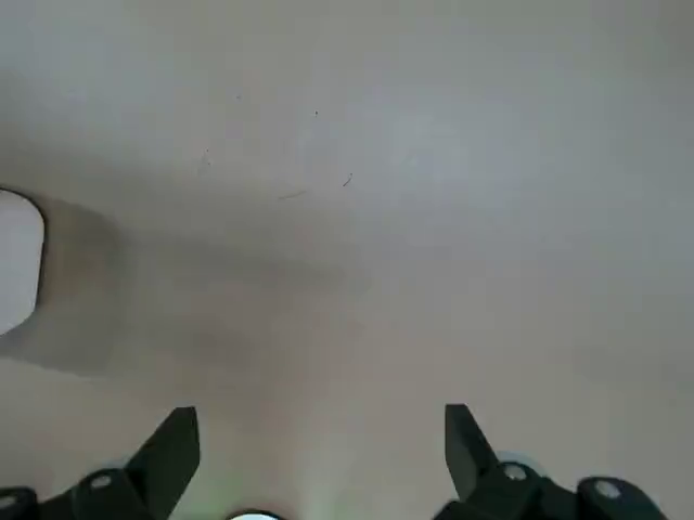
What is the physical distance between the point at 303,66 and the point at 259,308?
32.8 centimetres

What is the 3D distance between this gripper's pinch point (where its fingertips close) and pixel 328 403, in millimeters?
490

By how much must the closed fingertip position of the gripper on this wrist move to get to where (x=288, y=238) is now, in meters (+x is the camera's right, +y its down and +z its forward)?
(-0.073, -0.086, 0.419)

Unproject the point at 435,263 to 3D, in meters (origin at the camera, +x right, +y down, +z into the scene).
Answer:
(0.118, 0.003, 0.573)

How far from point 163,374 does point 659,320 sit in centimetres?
71.1

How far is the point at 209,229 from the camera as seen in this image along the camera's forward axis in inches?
22.52

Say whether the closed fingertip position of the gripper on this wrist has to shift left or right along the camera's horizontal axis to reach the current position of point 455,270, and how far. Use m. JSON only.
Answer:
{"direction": "right", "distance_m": 0.155}

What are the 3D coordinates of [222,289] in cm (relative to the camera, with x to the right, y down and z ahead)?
(-17.6, 3.9, 58.9)

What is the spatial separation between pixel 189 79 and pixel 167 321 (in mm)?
332

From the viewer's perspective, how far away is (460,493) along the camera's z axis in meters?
0.122

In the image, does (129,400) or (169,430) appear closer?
(169,430)

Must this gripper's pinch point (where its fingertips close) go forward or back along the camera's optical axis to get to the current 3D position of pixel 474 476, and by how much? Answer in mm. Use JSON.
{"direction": "back", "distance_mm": 51}

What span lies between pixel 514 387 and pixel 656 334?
0.206 meters

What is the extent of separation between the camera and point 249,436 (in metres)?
0.636

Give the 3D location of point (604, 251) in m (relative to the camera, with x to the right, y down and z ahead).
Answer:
(0.342, -0.013, 0.557)

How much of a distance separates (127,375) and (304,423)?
274 millimetres

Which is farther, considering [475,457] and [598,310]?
[598,310]

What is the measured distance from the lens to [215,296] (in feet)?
1.938

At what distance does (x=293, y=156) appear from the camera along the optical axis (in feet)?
1.828

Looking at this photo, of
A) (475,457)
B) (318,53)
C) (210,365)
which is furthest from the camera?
(210,365)

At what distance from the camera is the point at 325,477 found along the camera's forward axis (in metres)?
0.652

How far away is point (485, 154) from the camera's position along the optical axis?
53.9 centimetres

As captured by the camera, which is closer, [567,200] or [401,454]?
[567,200]

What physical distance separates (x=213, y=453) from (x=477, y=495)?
653 millimetres

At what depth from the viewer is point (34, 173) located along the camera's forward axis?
559mm

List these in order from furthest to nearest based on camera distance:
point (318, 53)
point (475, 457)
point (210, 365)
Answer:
point (210, 365) → point (318, 53) → point (475, 457)

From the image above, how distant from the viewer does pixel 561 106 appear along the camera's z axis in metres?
0.524
